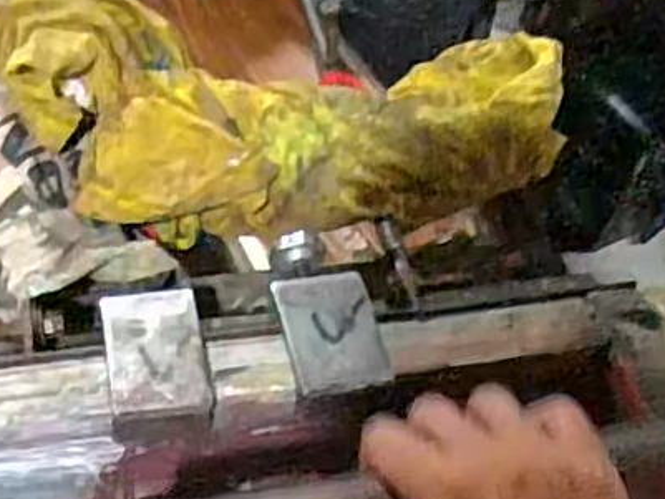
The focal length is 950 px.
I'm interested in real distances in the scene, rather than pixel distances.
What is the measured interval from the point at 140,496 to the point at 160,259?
0.139m

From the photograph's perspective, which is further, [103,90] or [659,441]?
[103,90]

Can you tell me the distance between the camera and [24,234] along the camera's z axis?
54.7 cm

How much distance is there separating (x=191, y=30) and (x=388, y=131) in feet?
1.636

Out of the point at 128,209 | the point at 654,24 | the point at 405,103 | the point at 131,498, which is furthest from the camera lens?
the point at 654,24

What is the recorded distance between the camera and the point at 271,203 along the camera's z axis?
62.3cm

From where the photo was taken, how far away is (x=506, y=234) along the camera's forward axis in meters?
1.864

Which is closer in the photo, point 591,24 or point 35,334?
point 35,334

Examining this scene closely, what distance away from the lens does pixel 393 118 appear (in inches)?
24.50

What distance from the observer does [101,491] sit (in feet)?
1.662

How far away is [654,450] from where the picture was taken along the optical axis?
526 millimetres

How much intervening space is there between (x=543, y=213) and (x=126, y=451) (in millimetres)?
1391

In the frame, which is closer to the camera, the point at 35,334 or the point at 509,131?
the point at 35,334

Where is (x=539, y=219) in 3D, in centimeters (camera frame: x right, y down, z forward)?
(38.3, -5.6, 181.0)

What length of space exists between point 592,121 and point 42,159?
1.314m

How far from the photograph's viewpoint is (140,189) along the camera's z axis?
1.885 ft

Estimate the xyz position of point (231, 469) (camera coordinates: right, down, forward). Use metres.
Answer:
(-0.055, 0.120, 0.521)

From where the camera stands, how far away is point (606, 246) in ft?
5.737

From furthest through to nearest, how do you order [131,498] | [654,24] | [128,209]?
[654,24] → [128,209] → [131,498]

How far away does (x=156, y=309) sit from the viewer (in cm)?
52.6

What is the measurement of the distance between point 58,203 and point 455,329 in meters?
0.255

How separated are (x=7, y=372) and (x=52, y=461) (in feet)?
0.178

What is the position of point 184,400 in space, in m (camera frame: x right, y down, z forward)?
(-0.076, 0.078, 0.489)
